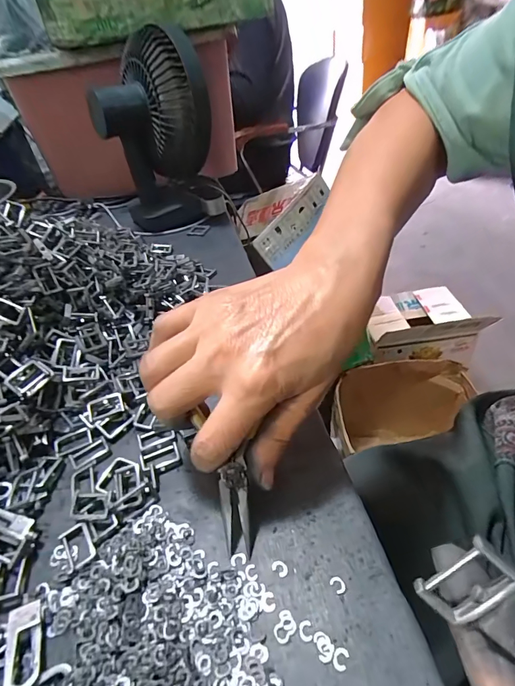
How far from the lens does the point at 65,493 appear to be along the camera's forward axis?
0.835ft

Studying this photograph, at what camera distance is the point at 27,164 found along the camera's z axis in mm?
777

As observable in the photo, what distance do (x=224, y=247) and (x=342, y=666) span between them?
421 mm

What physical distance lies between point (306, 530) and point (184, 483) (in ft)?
0.263

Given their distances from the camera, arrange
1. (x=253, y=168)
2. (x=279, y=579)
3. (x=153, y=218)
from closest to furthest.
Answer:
(x=279, y=579), (x=153, y=218), (x=253, y=168)

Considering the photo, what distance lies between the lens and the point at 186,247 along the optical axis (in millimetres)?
498

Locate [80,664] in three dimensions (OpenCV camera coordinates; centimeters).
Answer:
(-7.9, 14.4, 17.8)

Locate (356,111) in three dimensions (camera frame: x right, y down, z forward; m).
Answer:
(0.086, -0.201, 0.345)

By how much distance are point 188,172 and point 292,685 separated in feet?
1.881

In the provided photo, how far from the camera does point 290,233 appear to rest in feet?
2.407

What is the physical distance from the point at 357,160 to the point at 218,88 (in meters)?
0.546

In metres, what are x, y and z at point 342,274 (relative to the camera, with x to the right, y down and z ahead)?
(0.046, -0.037, 0.214)

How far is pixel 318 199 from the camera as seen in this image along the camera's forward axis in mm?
764

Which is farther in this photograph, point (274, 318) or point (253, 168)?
point (253, 168)

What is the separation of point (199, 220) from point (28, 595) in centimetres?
45.4

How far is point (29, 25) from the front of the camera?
0.530m

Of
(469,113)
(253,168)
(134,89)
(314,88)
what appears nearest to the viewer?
(469,113)

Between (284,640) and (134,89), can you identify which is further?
(134,89)

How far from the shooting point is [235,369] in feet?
0.642

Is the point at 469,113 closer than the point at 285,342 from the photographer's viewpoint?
No

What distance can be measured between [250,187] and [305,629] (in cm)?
148.0

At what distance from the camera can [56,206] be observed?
634 mm

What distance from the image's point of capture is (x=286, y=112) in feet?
5.152
